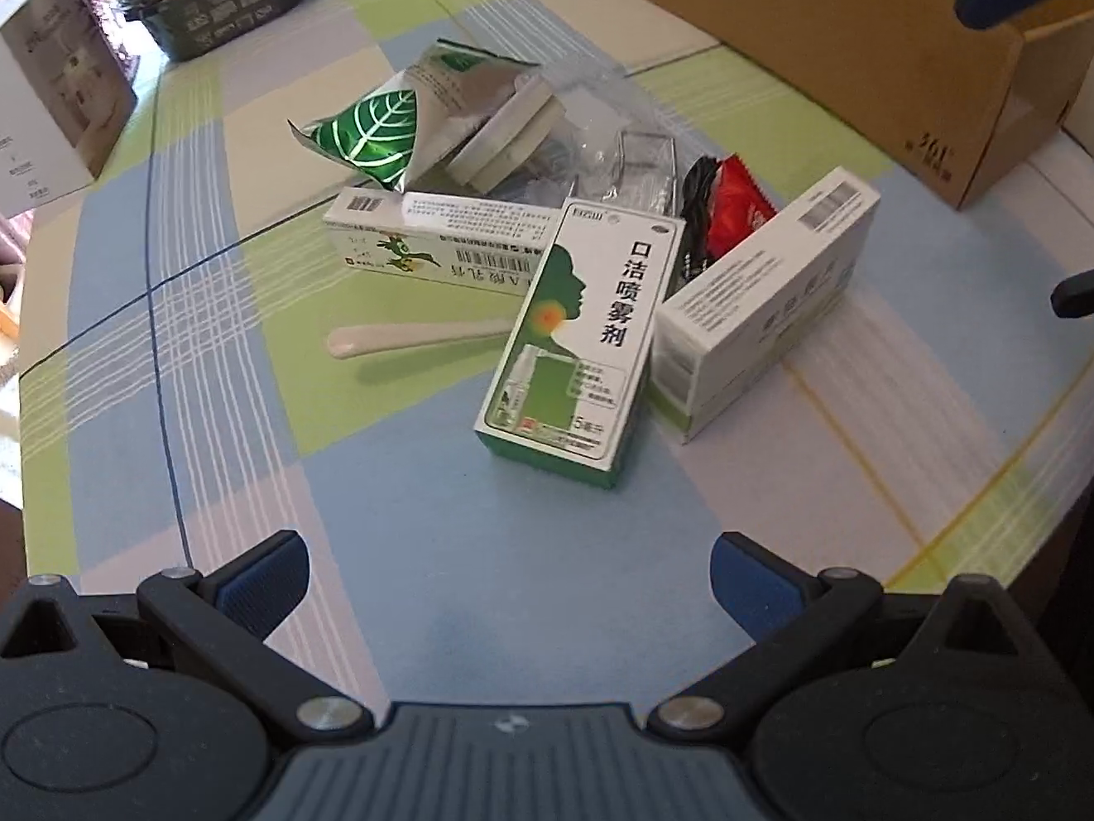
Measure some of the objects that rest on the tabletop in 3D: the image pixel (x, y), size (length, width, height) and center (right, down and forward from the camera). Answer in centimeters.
white cardboard box: [713, 338]; [12.4, 3.0, 7.2]; [9.2, -4.0, 24.2] cm

